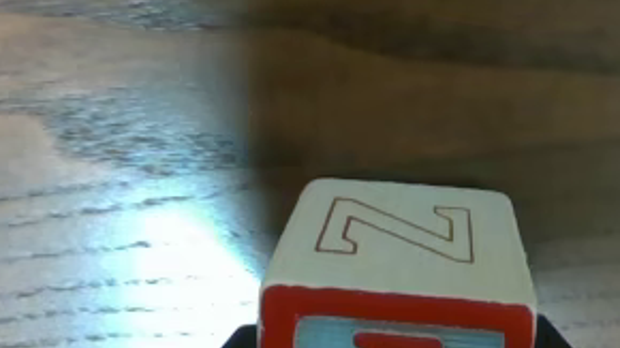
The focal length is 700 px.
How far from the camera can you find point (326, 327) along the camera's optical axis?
7.5cm

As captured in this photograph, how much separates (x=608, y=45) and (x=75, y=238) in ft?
0.277

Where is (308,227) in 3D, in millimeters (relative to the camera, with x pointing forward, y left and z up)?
(87, 0, -6)

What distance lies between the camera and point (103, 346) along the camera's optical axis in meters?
0.118

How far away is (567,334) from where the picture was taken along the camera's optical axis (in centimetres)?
11.0

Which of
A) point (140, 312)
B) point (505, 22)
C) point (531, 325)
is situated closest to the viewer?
point (531, 325)

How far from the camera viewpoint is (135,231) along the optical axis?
11.0 cm

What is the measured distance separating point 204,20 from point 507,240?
51 mm

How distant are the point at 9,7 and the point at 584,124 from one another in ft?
0.274

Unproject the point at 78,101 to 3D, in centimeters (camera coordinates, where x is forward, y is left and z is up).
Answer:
(10.4, 3.3, 1.1)

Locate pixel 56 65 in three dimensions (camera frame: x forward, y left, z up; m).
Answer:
(0.102, 0.036, 0.016)

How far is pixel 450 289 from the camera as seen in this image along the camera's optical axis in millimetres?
74

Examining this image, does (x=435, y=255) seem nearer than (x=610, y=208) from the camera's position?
Yes

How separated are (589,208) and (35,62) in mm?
84

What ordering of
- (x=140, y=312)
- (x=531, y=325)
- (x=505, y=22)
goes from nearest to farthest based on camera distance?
1. (x=531, y=325)
2. (x=505, y=22)
3. (x=140, y=312)

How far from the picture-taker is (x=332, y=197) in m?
0.097

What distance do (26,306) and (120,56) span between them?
45 millimetres

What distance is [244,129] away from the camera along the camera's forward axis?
0.337 ft

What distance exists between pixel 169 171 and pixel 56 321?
33mm

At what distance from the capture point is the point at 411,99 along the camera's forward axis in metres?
0.099

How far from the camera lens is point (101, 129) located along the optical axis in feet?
0.344
